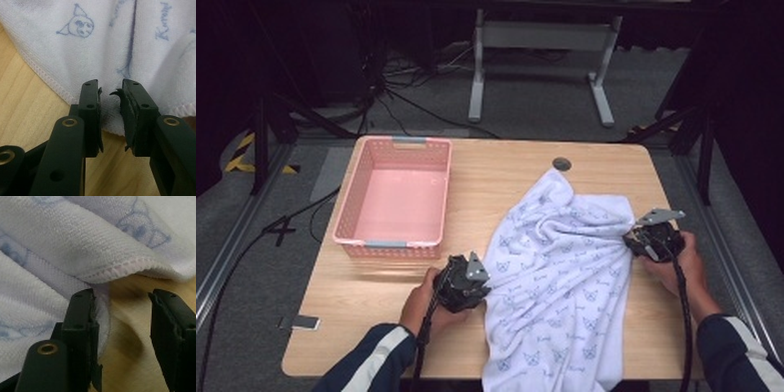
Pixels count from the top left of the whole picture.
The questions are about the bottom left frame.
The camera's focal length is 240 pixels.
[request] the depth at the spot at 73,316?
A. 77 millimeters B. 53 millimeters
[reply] A. 77 millimeters
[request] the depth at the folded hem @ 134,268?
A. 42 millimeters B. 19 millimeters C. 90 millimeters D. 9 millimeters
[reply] C. 90 millimeters
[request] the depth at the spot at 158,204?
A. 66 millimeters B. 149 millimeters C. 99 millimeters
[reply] B. 149 millimeters
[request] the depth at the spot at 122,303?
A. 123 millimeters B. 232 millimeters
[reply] A. 123 millimeters
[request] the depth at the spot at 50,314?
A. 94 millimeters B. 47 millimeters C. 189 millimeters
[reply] A. 94 millimeters
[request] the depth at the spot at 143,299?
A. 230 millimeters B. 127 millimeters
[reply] B. 127 millimeters
